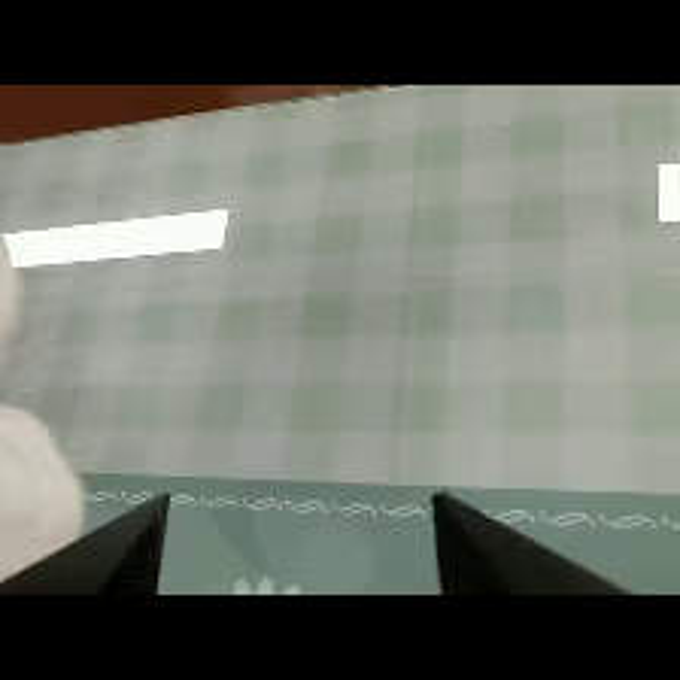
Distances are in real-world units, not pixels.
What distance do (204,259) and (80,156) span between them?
0.723 feet

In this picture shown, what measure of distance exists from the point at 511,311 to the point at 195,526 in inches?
11.29

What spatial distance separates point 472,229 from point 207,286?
9.01 inches

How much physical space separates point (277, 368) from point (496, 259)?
0.19 metres

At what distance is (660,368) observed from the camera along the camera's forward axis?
0.47 meters

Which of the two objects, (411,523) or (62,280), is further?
(62,280)

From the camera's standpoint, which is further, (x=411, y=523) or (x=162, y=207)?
(x=162, y=207)

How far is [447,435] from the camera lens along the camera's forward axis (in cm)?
49.8

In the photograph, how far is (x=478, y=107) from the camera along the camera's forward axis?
593 mm

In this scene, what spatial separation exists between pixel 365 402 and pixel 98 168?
0.40m

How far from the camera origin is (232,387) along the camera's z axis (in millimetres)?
569

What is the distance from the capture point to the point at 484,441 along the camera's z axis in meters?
0.49

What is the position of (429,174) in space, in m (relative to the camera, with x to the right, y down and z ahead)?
(0.113, -0.171, 0.585)

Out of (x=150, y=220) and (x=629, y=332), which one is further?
(x=150, y=220)

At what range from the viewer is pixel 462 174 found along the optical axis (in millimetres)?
574

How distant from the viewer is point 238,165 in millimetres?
655

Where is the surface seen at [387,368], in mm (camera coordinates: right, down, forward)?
(70, -7, 532)

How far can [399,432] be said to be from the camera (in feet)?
1.67

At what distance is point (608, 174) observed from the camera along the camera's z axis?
0.53 m

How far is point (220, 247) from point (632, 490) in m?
0.39

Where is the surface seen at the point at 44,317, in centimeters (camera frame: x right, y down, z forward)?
(-24.0, -5.8, 66.4)
